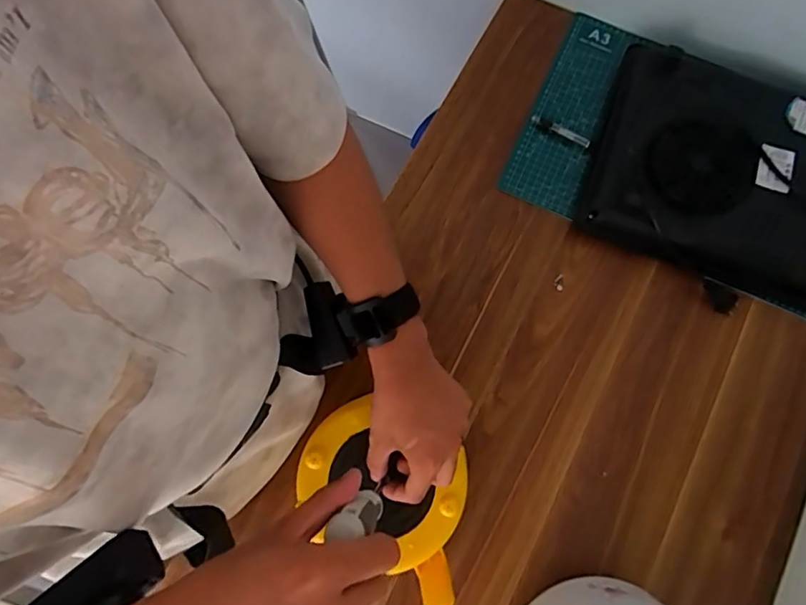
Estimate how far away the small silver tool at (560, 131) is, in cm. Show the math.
Edge pixels: (531, 119), (589, 147)
Actual span across the view ~ 8.6 cm
Span in pixels = sqrt((589 - 531)**2 + (147 - 119)**2) = 64 px
Focal length ~ 530 px
Distance = focal length * actual span / span in pixels = 530 * 8.6 / 64 = 71.2 cm
